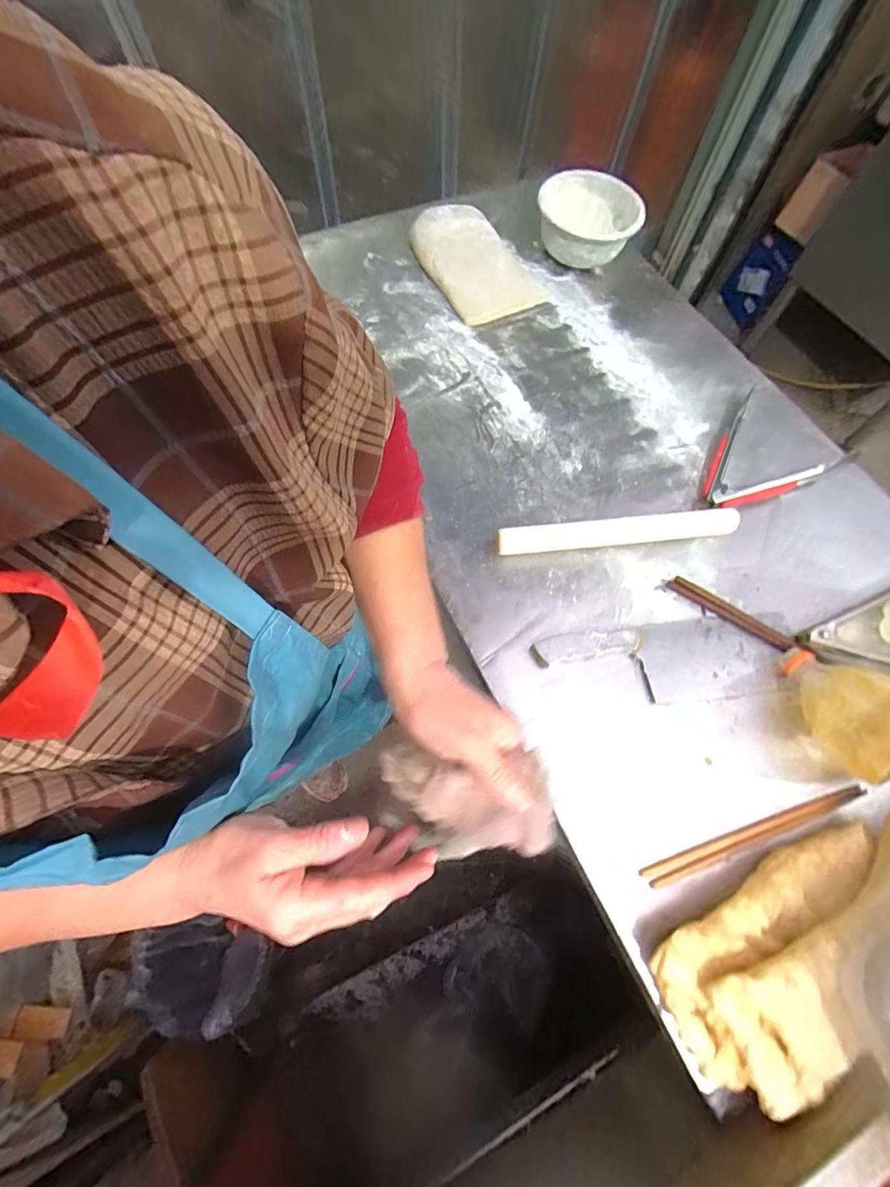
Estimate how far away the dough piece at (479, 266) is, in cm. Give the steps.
Endpoints: (431, 206), (513, 316)
Physical size: about 22.3 cm
Size in pixels = sqrt((513 - 431)^2 + (316 - 206)^2) = 137 px
Focal length: about 450 px
Depth = focal length * physical size / size in pixels = 450 * 22.3 / 137 = 73.2 cm
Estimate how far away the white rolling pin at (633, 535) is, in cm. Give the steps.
Endpoints: (496, 544), (739, 521)
Physical size: about 29.6 cm
Size in pixels = sqrt((739 - 496)^2 + (544 - 521)^2) = 244 px
Depth = focal length * physical size / size in pixels = 450 * 29.6 / 244 = 54.6 cm
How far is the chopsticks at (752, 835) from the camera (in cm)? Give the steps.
Endpoints: (645, 880), (867, 789)
Physical size: about 22.4 cm
Size in pixels = sqrt((867 - 645)^2 + (880 - 789)^2) = 240 px
Depth = focal length * physical size / size in pixels = 450 * 22.4 / 240 = 42.0 cm
